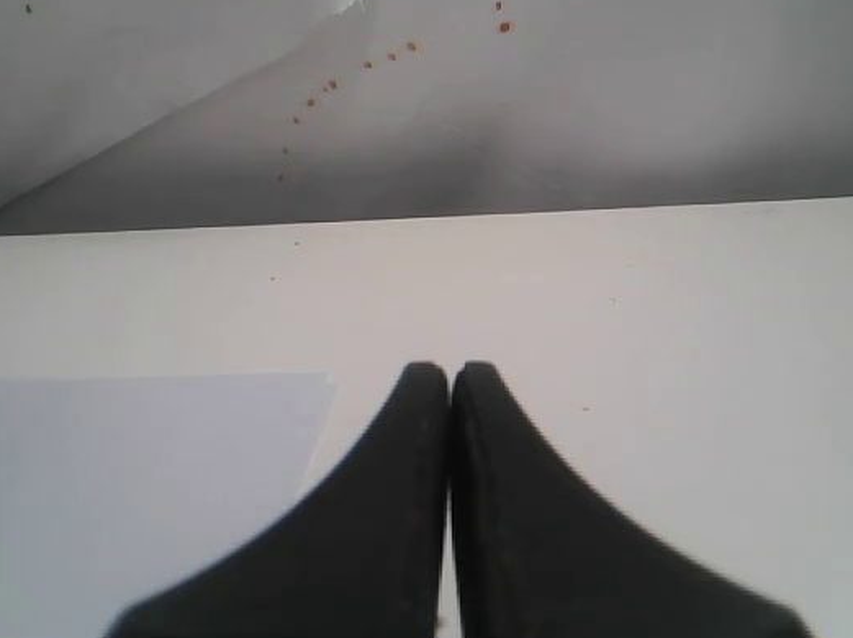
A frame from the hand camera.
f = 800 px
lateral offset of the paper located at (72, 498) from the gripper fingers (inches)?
left: 8.2 inches
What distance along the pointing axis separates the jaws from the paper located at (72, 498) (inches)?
11.4 inches
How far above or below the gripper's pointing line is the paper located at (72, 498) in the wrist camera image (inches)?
down: 9.1 inches
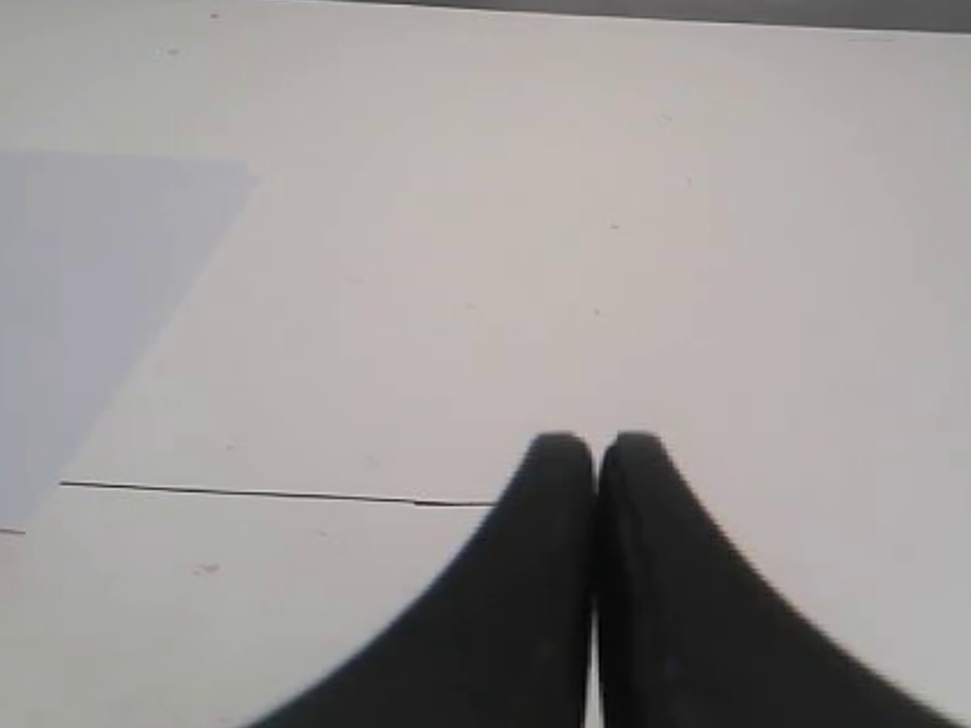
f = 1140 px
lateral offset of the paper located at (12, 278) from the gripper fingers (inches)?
left: 8.4 inches
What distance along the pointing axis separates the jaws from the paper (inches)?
12.1 inches
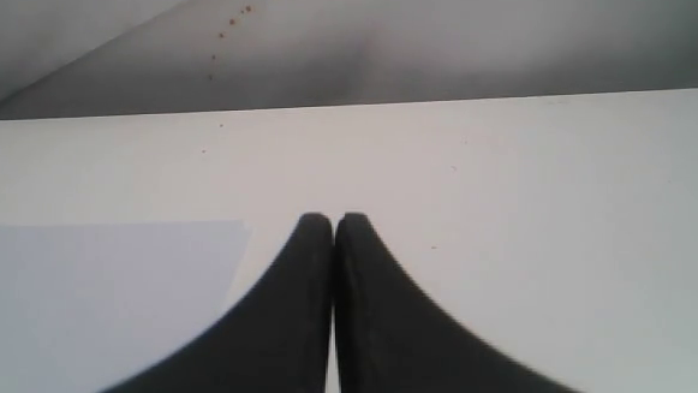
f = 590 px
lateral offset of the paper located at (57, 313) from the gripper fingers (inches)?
left: 8.2 inches
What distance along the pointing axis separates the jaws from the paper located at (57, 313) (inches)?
11.3 inches
